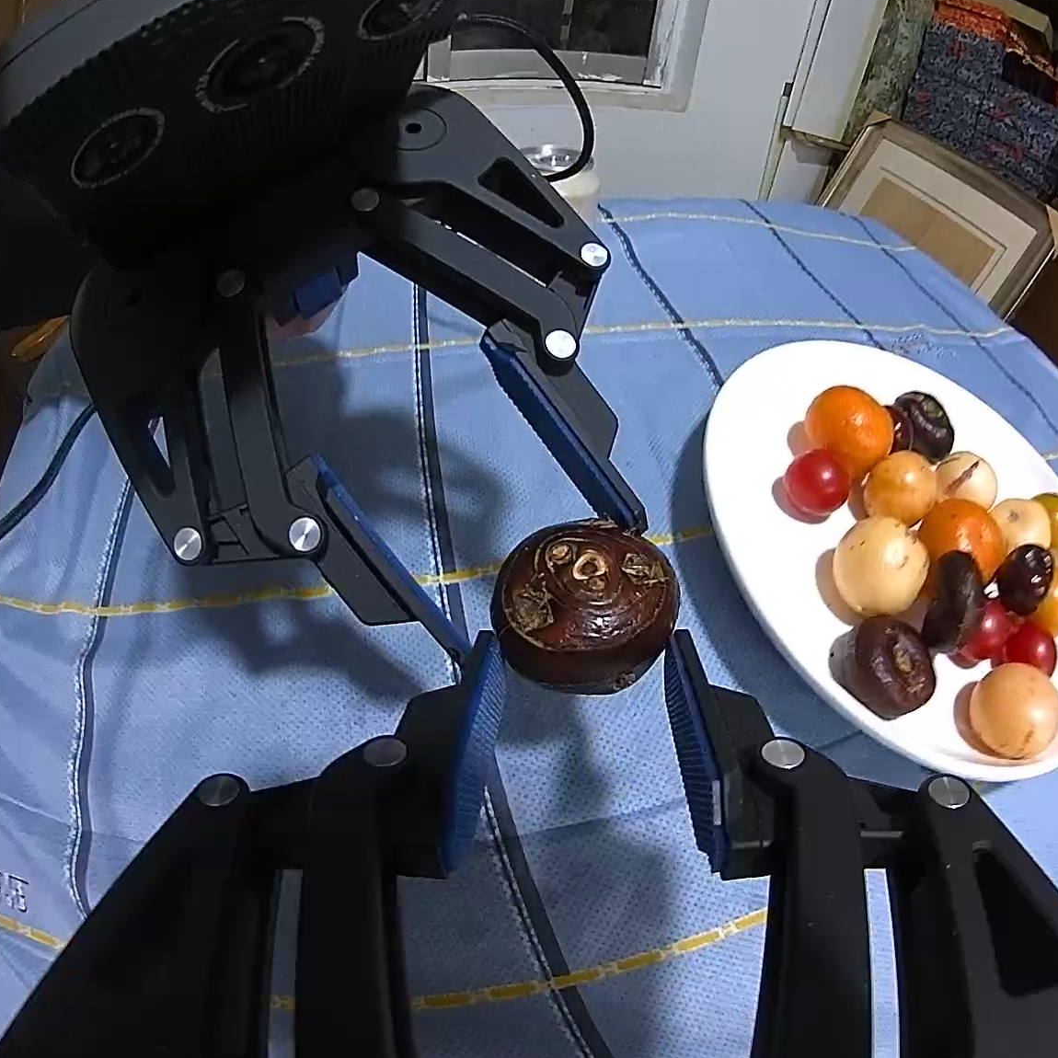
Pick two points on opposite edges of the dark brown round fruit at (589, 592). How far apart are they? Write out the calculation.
True size ≈ 3.9 cm
Edge pixels: (545, 684), (620, 529)
Size in pixels = √((620 − 545)² + (684 − 529)²) = 172 px
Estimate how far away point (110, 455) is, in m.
0.233
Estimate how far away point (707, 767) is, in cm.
7.8
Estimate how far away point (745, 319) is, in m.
0.380
